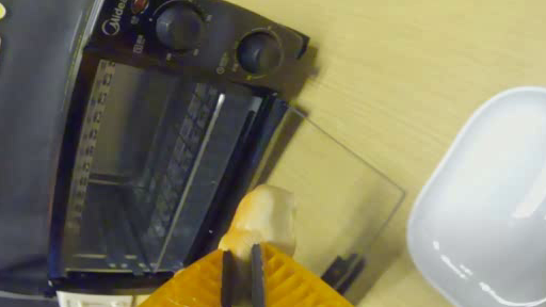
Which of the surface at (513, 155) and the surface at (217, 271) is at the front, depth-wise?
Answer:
the surface at (217, 271)
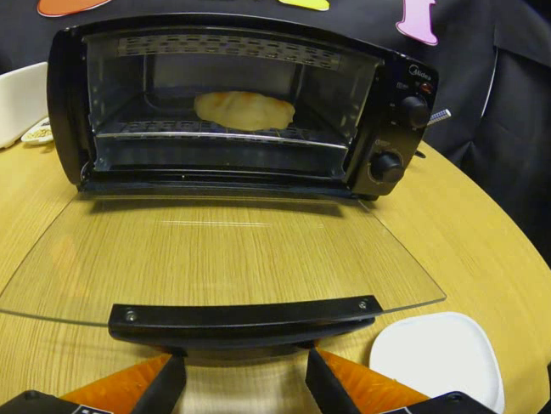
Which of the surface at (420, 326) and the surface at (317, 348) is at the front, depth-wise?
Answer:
the surface at (317, 348)
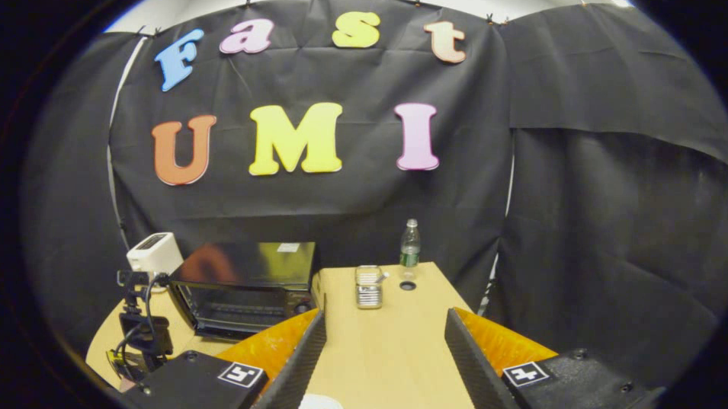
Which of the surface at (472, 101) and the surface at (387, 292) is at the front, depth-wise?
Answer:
the surface at (387, 292)
